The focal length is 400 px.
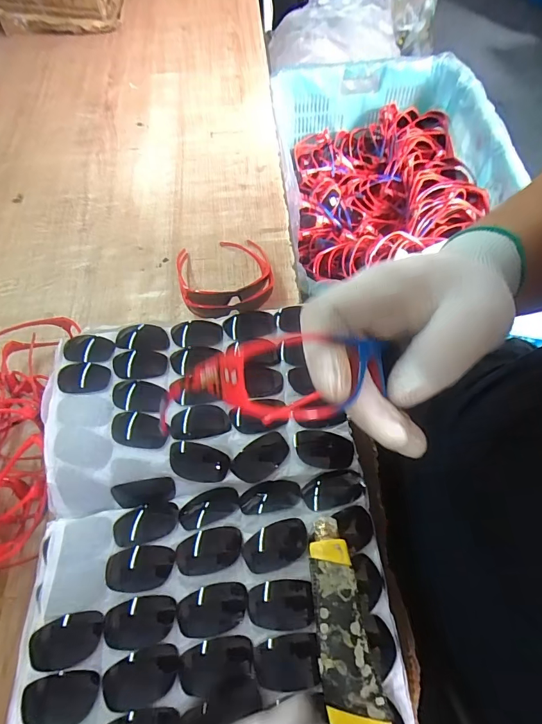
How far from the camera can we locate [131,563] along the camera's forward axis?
1.148ft

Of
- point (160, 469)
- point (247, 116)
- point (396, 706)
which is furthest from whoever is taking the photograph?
point (247, 116)

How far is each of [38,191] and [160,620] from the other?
2.371 ft

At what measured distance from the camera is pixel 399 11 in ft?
6.842

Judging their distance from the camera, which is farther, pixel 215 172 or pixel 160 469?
pixel 215 172

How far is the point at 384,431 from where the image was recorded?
0.196 metres

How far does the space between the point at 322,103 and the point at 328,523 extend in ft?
3.704

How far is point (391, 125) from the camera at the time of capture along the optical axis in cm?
104.8

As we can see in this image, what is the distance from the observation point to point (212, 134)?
790mm

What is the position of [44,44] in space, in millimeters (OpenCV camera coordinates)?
(-525, -735, 922)

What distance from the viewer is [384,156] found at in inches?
41.71

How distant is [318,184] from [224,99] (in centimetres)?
30.6

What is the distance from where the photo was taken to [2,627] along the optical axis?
0.408m

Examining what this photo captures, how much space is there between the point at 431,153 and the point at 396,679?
1027 mm

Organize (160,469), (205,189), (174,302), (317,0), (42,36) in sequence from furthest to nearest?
(317,0) > (42,36) > (205,189) > (174,302) > (160,469)

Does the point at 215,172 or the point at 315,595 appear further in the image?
the point at 215,172

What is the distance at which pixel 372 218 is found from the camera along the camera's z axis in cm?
94.9

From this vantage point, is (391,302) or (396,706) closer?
(391,302)

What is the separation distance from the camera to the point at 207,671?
0.312 m

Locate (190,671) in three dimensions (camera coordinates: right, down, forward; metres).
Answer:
(-0.063, 0.242, 0.312)

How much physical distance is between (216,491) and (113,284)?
15.58 inches

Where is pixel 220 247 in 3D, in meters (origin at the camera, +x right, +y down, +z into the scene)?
(-0.081, -0.183, 0.642)

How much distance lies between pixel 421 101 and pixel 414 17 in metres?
1.679
